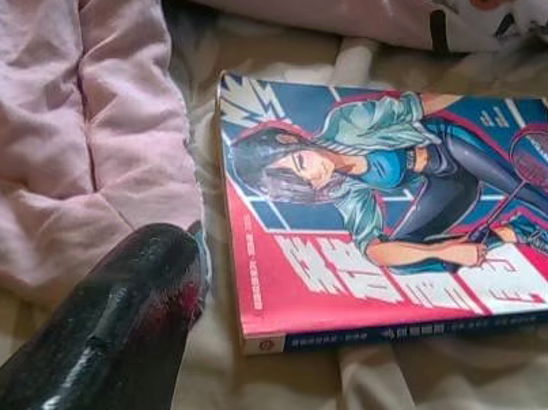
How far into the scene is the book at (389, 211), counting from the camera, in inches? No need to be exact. ~10 in
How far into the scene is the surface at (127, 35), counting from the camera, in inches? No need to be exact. ~11 in
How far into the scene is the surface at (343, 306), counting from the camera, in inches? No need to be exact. ~9 in
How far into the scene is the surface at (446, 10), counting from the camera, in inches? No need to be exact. ~13 in
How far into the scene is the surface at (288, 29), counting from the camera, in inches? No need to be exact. ~14 in
